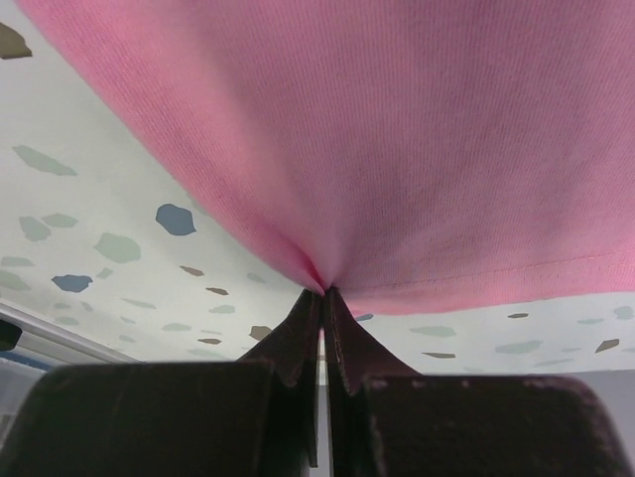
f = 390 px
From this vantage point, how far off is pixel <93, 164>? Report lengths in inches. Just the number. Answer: 3.9
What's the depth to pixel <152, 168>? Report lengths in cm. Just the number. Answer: 9.9
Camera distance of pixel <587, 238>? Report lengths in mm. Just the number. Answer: 110
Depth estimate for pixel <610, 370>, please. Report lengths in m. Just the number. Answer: 0.211
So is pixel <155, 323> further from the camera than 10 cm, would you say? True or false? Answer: true
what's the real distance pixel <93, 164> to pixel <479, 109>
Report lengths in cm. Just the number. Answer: 9.3
